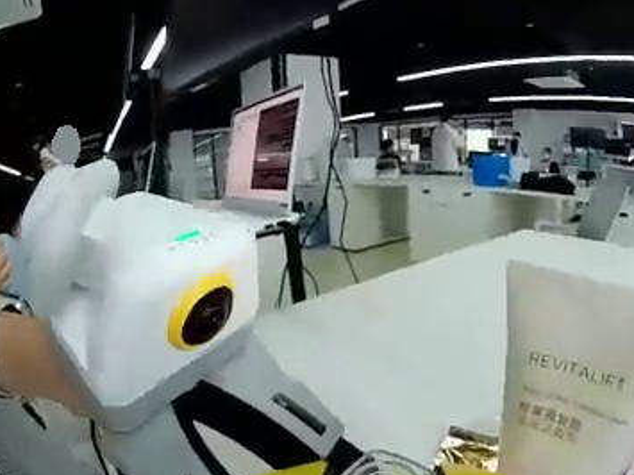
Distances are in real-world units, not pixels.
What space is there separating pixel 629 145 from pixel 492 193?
9.699ft

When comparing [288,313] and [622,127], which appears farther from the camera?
[622,127]

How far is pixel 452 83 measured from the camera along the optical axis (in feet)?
16.25

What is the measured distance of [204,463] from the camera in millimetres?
114

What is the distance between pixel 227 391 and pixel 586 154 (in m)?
5.53

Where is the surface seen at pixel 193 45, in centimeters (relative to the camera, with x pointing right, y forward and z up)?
(-29.8, 76.5, 44.7)

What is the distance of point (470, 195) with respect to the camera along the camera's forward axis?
2.56 meters

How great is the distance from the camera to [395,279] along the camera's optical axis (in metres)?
0.69

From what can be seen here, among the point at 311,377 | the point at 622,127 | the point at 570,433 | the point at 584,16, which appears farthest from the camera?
the point at 622,127

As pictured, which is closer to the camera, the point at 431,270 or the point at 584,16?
the point at 431,270

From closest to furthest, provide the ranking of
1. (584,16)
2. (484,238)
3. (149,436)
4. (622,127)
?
(149,436) < (484,238) < (584,16) < (622,127)

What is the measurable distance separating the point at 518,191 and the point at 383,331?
7.163 ft

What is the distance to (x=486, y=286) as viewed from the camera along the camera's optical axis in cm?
60.6

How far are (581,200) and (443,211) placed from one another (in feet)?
3.51

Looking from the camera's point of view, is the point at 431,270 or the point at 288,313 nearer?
the point at 288,313

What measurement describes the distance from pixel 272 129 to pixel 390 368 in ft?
1.69

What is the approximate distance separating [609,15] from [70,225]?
14.765ft

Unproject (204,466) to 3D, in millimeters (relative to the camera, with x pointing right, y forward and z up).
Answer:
(-43, 112, -78)

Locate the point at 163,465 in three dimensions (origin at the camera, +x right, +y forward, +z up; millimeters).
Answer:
(-57, 106, -74)

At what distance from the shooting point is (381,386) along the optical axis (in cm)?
35.7

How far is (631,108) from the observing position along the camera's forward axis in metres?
3.92

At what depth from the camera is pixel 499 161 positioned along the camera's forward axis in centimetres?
256.8

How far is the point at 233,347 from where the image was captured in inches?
5.81
